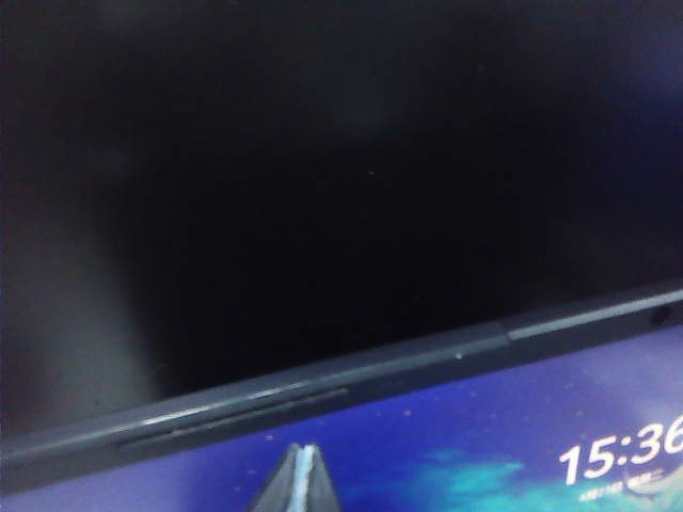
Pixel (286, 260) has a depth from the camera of twenty-three centimetres.
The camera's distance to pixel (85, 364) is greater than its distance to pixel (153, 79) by four centimetres.
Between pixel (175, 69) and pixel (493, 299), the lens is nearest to pixel (175, 69).
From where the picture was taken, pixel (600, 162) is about twenty-six centimetres away.
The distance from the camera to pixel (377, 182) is twenty-three centimetres.
